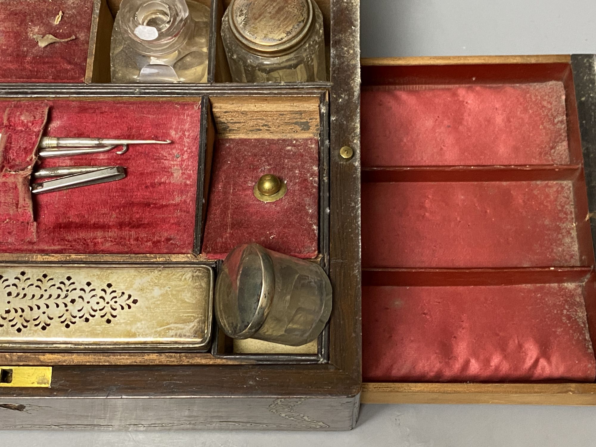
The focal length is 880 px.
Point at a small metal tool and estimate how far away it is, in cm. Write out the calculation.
Location: (87, 146)
Opposite edges: (38, 147), (170, 142)
Size in pixels = √((170 - 38)² + (147 - 142)²) = 132 px
True size ≈ 8.2 cm
Distance from the camera = focal length · true size / size in pixels = 880 · 8.2 / 132 = 54.7 cm
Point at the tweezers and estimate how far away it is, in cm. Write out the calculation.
Location: (75, 177)
Opposite edges: (31, 185), (124, 171)
Size in pixels = √((124 - 31)² + (185 - 171)²) = 94 px
True size ≈ 5.8 cm
Distance from the camera = focal length · true size / size in pixels = 880 · 5.8 / 94 = 54.3 cm
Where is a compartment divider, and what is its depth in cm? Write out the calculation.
Location: (470, 172)
Opposite edges: (361, 174), (580, 172)
Size in pixels = √((580 - 361)² + (174 - 172)²) = 219 px
True size ≈ 14.3 cm
Distance from the camera = focal length · true size / size in pixels = 880 · 14.3 / 219 = 57.5 cm
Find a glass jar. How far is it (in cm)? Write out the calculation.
Location: (271, 296)
Opposite edges: (216, 283), (329, 311)
Size in pixels = √((329 - 216)² + (311 - 283)²) = 116 px
True size ≈ 6.4 cm
Distance from the camera = focal length · true size / size in pixels = 880 · 6.4 / 116 = 48.6 cm
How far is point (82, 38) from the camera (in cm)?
58.2
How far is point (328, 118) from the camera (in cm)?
54.2
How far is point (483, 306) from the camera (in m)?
0.566
